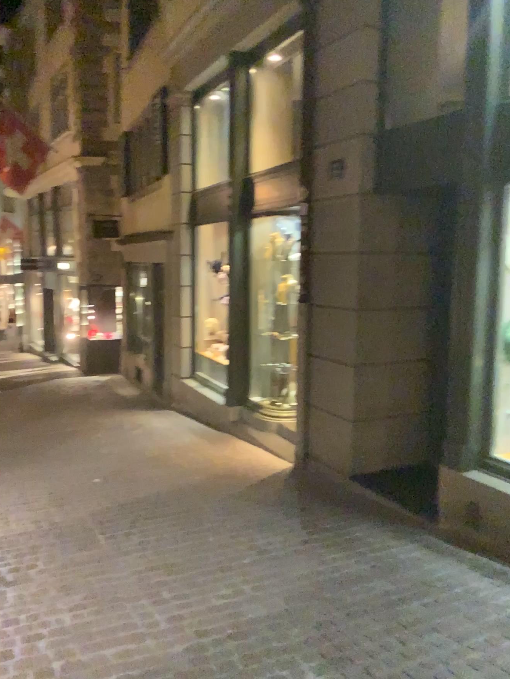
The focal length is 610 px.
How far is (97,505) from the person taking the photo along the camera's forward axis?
492 cm

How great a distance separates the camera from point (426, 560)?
3.75m

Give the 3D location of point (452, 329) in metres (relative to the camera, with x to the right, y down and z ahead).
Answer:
(1.32, -0.07, 4.11)

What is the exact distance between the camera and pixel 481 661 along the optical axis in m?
2.71

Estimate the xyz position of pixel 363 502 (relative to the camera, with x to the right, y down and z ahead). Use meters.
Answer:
(0.84, 1.27, 4.79)

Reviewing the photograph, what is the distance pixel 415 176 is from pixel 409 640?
10.4 feet

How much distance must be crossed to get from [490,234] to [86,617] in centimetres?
323

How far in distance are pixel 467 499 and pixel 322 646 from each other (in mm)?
1688

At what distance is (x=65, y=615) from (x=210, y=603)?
0.74 m

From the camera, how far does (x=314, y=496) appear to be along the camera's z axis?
4.96 meters

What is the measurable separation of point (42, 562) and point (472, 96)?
4.05m

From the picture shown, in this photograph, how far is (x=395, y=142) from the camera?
4.81 metres

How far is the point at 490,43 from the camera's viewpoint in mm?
3786

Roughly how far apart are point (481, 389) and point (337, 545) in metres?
1.39

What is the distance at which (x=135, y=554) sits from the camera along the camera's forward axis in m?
3.95

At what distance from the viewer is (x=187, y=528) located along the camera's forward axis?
4.38 metres

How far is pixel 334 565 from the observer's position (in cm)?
371

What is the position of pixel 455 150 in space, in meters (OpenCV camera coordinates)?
(1.37, -1.29, 4.18)
